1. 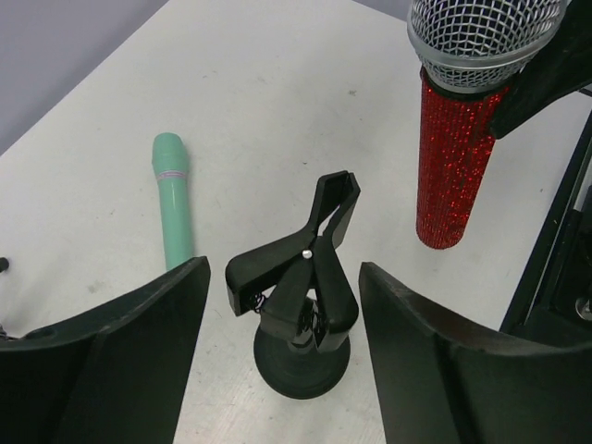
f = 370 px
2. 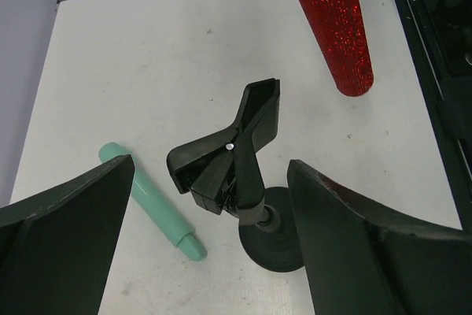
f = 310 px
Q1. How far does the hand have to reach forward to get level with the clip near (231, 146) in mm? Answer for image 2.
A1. 7 millimetres.

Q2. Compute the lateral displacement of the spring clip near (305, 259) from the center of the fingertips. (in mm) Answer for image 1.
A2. 10 millimetres right.

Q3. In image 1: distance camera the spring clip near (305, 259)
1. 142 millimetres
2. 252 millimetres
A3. 1.

